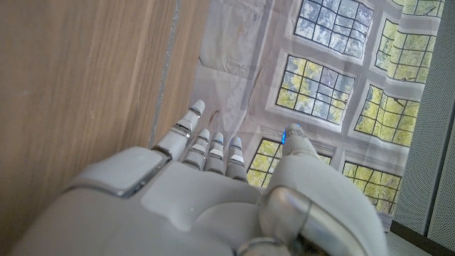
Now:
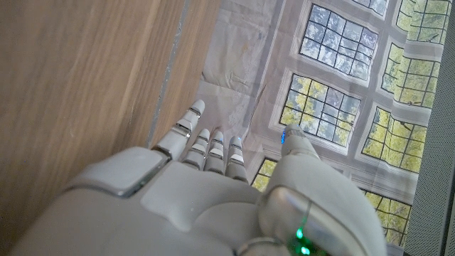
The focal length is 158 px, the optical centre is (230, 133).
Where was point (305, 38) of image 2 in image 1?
[300, 17]
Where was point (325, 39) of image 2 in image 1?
[320, 18]
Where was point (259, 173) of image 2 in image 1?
[257, 152]
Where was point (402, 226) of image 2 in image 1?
[392, 196]
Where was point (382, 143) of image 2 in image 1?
[374, 119]
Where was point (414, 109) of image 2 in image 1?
[408, 85]
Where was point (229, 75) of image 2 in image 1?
[225, 59]
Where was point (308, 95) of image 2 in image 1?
[303, 76]
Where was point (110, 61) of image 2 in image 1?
[118, 47]
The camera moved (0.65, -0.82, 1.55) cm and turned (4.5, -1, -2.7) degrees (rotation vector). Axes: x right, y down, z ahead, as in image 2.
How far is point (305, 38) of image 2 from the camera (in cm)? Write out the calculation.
In image 1: (300, 17)
Lens distortion: small, but non-square pixels can throw off triangulation
Estimated depth ≈ 53.7 cm
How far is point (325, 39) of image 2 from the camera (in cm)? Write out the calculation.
In image 1: (320, 18)
Lens distortion: small, but non-square pixels can throw off triangulation
Estimated depth ≈ 54.3 cm
